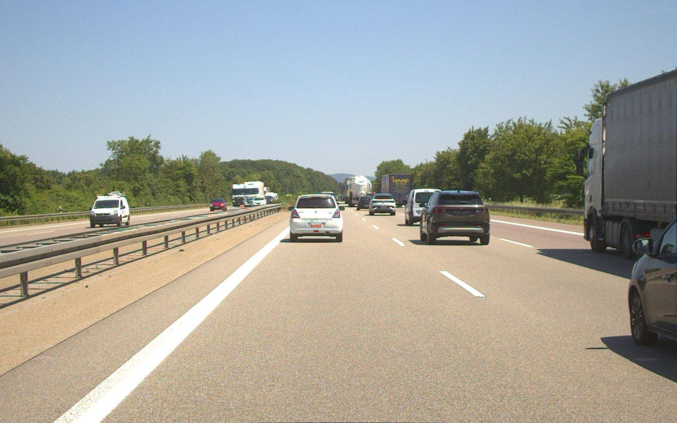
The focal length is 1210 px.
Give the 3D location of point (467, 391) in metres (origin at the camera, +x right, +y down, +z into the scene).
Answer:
(1.01, 1.41, 9.31)

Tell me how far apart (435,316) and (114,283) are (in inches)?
284

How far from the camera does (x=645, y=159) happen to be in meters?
27.8

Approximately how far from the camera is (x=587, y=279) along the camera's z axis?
71.5ft

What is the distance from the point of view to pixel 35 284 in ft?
58.6

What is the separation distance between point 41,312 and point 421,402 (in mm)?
7912

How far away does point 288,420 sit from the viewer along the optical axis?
8.16 metres

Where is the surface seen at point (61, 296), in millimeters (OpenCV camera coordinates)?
(-4031, 1310, 17721)

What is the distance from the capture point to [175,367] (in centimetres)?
1069

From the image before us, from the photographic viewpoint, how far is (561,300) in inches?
689

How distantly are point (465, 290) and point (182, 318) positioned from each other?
5.77 m

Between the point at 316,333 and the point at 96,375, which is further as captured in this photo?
the point at 316,333

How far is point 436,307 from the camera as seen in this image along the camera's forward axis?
53.0 feet

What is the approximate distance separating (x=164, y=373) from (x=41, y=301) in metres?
7.32

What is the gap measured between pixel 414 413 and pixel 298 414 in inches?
32.0

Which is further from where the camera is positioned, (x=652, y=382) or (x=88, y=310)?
(x=88, y=310)

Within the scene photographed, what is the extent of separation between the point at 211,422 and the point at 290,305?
845cm

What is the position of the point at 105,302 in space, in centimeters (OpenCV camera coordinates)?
(-322, 132, 1691)

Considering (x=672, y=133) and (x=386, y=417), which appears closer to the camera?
(x=386, y=417)

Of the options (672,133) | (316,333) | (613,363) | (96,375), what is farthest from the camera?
(672,133)

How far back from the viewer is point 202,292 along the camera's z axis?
1874cm

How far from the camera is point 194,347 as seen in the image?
12.0 m

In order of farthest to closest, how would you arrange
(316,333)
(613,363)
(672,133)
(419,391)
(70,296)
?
(672,133) > (70,296) > (316,333) > (613,363) > (419,391)
